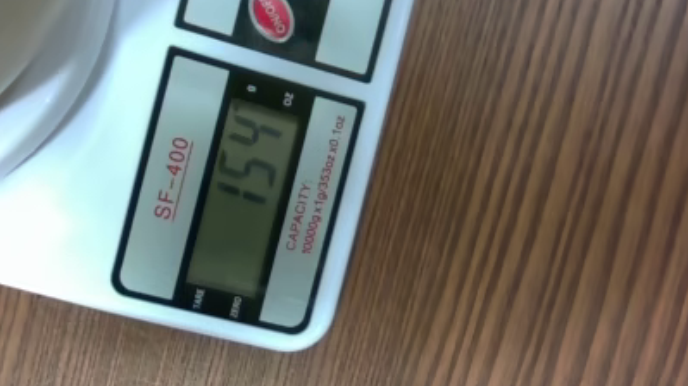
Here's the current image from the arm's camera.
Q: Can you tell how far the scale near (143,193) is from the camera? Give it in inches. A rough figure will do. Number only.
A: 6
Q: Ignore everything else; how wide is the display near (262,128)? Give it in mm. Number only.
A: 20
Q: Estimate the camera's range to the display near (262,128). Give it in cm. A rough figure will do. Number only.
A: 15
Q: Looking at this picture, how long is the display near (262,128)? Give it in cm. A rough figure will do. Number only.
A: 5
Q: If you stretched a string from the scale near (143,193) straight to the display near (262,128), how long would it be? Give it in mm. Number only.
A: 37
